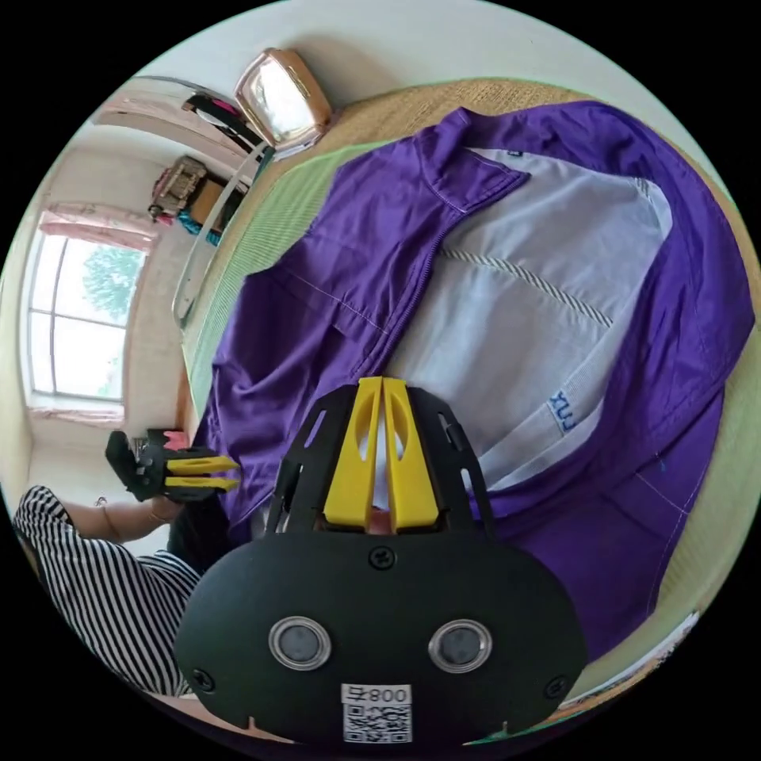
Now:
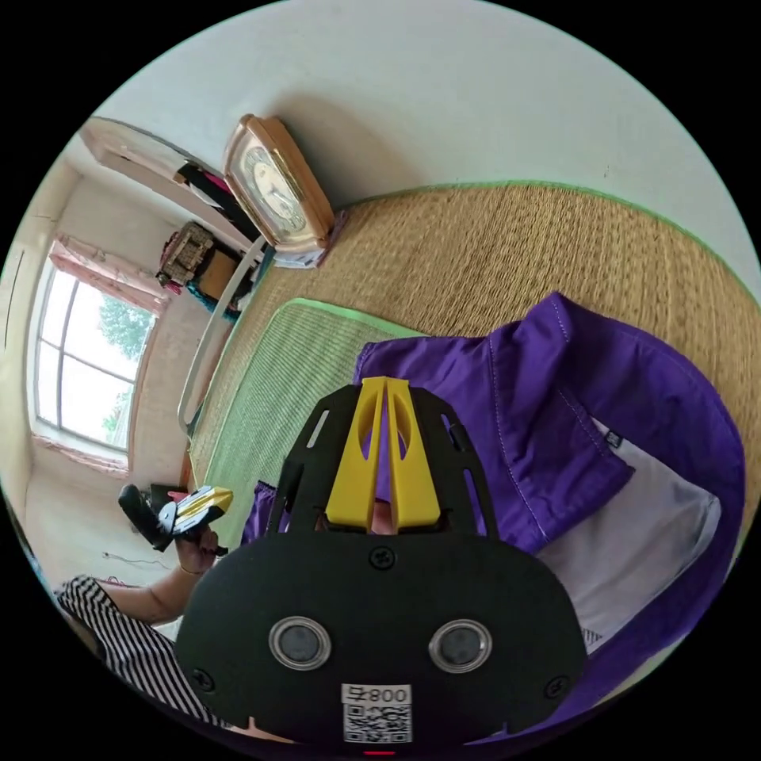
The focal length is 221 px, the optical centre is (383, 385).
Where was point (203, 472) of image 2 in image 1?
[193, 347]
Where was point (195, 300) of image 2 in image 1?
[185, 232]
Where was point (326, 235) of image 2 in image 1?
[324, 123]
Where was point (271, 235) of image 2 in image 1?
[272, 138]
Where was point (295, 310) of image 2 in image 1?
[294, 173]
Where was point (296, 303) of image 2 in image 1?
[294, 169]
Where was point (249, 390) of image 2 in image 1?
[246, 242]
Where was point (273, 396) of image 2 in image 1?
[269, 228]
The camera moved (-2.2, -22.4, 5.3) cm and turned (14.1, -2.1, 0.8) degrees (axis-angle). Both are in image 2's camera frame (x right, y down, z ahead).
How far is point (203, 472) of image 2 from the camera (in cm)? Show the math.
In image 1: (193, 347)
Lens distortion: too large to triangulate
Estimated depth ≈ 48.5 cm
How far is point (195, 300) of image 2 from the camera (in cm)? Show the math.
In image 1: (185, 232)
Lens distortion: too large to triangulate
Estimated depth ≈ 158.7 cm
